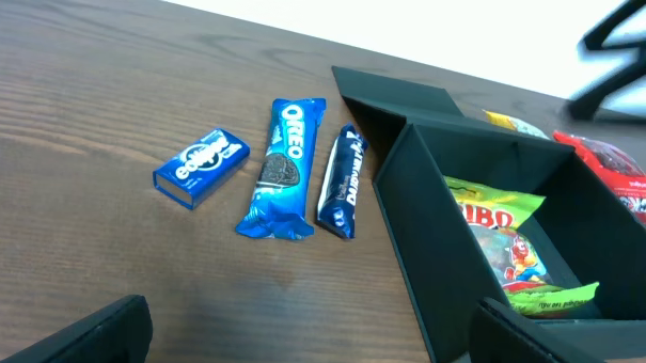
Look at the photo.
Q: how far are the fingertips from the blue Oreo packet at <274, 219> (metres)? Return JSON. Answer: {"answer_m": 0.162}
